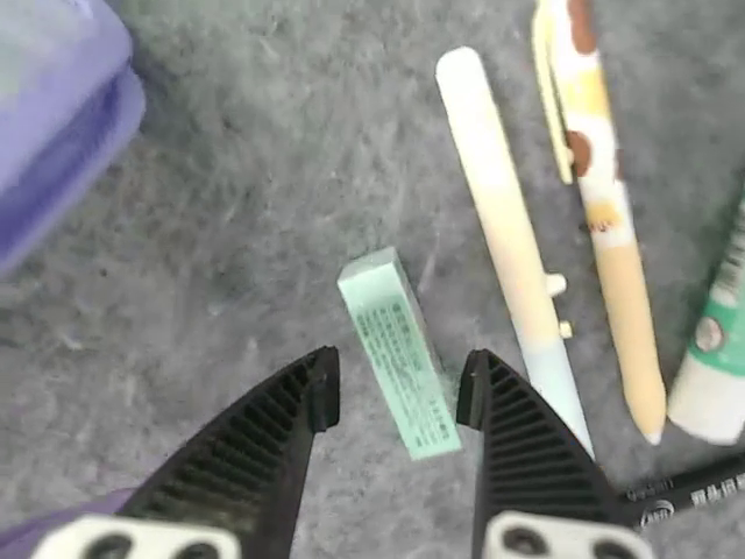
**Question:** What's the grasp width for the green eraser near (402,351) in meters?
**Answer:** 0.016

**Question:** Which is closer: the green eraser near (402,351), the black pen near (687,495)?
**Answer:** green eraser

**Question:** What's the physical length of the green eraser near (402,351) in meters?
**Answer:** 0.060

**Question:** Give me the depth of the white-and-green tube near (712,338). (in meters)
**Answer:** 0.146

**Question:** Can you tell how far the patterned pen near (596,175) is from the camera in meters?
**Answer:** 0.135

